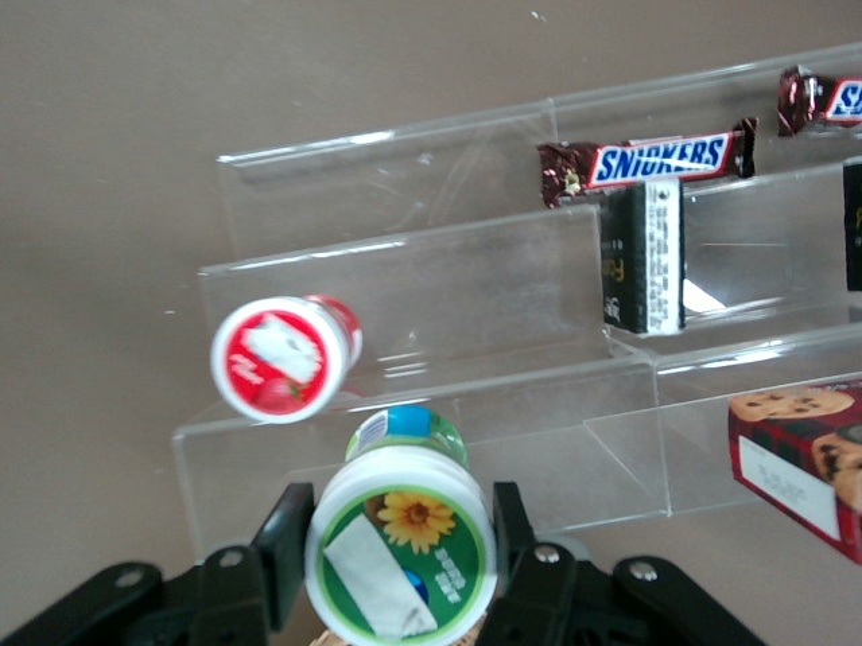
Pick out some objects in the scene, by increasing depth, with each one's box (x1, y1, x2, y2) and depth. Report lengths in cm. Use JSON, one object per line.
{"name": "red cookie box", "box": [729, 380, 862, 564], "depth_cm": 19.2}
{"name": "red white container", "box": [210, 295, 362, 424], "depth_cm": 21.9}
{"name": "clear acrylic display rack", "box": [175, 44, 862, 556], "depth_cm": 30.9}
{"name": "snickers bar", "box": [777, 67, 862, 136], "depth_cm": 33.9}
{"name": "snickers bar", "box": [537, 118, 757, 209], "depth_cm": 34.2}

